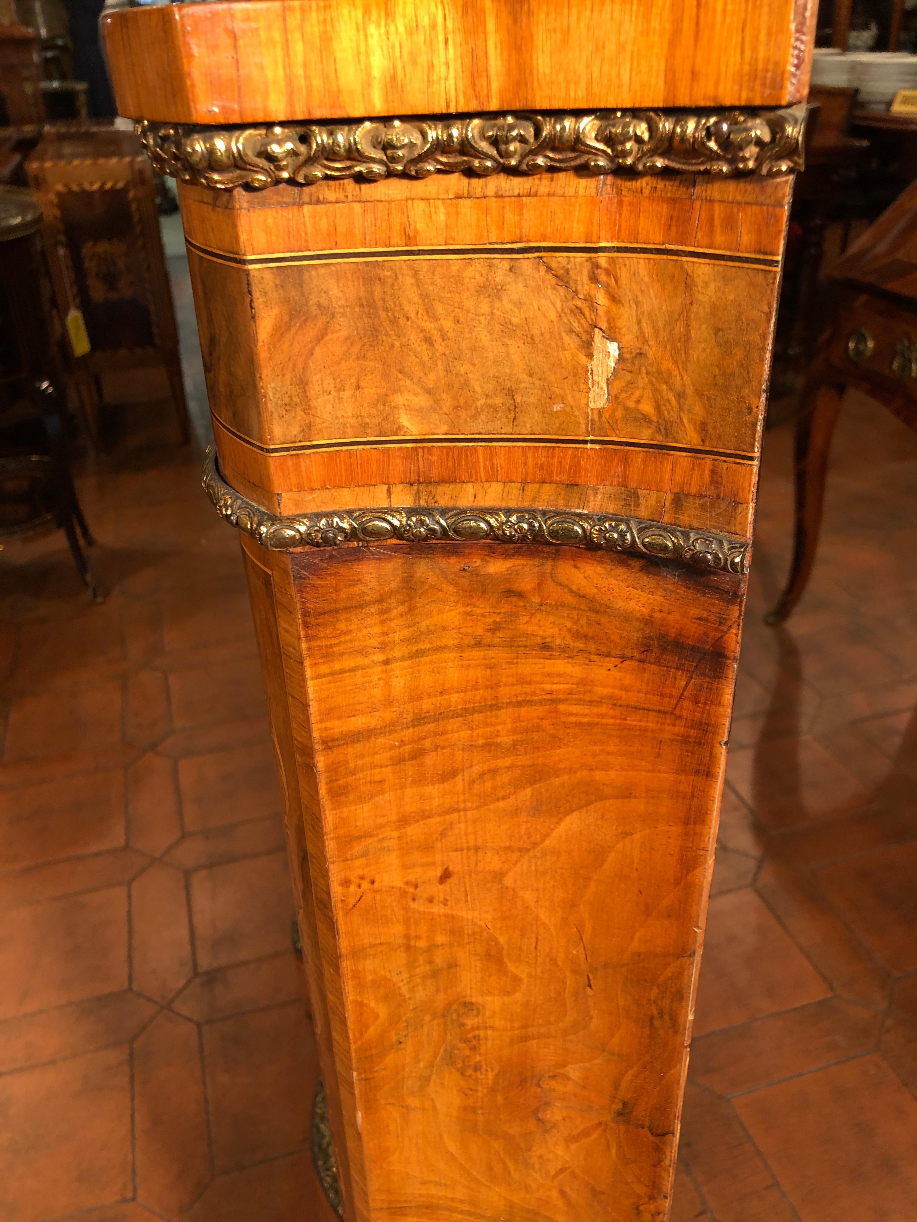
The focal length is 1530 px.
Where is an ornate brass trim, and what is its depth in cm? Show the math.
Position in the image: (479, 144)
Opposite edges: (152, 154), (802, 135)
Apparent span = √((802 - 152)² + (154 - 135)²) = 650 px
Real span ≈ 36.0 cm
Distance = focal length · real span / apparent span = 1530 · 36.0 / 650 = 84.7 cm
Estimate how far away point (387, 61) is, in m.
0.836
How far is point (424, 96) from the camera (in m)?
0.840
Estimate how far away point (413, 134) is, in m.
0.843
